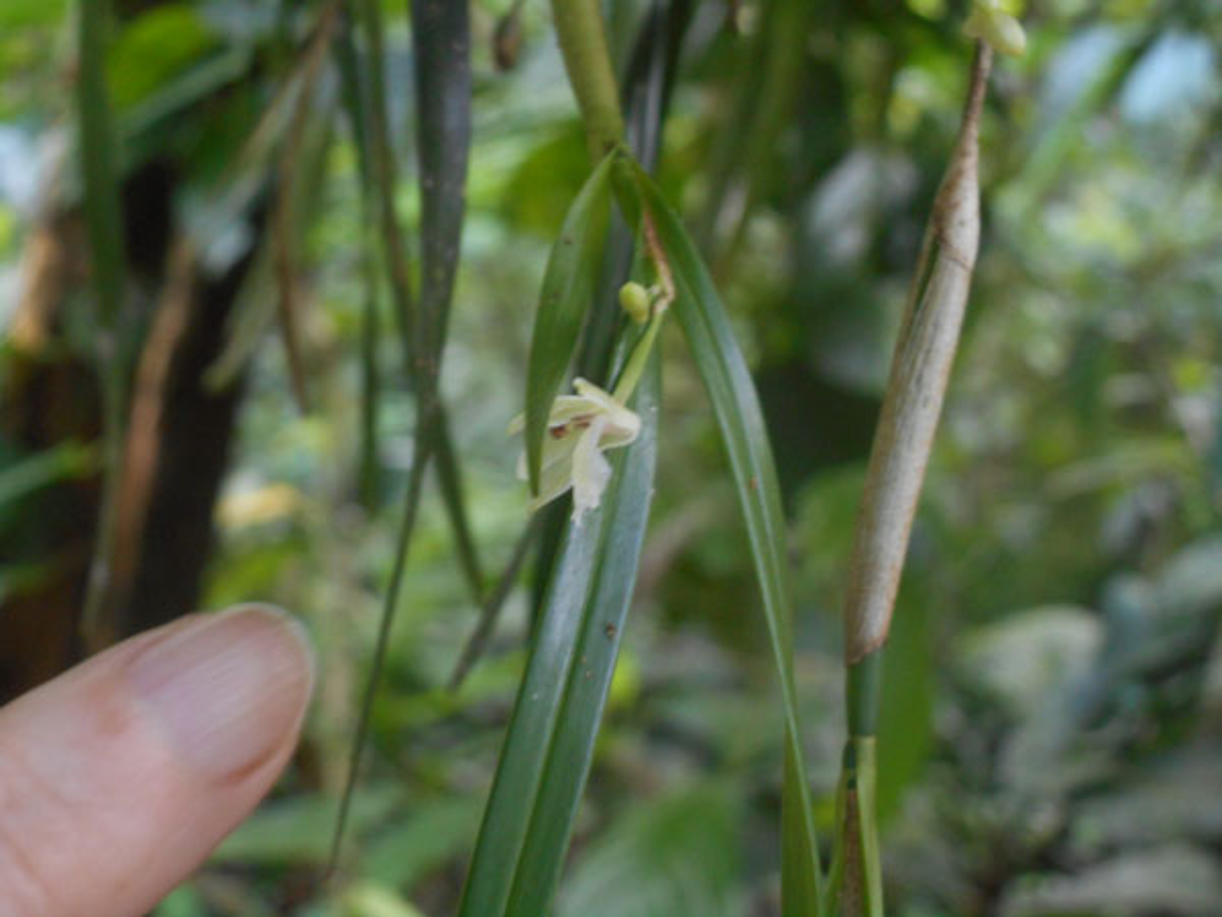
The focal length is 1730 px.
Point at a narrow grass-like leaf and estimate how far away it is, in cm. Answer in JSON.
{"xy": [758, 518], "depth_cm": 15.3}
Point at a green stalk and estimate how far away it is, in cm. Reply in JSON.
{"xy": [903, 490], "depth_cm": 15.0}
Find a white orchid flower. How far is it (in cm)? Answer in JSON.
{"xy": [579, 445], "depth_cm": 15.2}
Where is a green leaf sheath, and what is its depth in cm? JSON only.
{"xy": [563, 310], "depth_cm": 15.5}
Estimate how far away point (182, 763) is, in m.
0.182
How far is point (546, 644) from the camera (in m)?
0.152
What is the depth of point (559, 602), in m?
0.153
